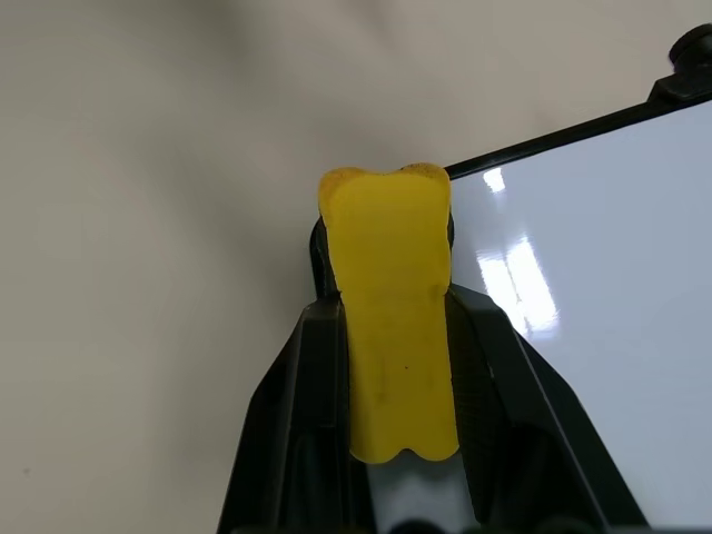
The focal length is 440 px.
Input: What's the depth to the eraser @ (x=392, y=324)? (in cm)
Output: Looks like 9.1 cm.
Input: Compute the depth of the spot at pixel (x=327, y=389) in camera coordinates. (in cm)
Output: Depth: 6.6 cm.
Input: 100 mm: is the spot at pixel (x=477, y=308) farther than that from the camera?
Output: no
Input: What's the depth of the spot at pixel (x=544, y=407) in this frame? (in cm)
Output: About 6.3 cm from the camera.
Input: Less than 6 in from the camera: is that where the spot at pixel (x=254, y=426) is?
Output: yes
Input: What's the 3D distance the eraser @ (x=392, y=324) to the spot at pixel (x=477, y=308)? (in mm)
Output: approx 18 mm
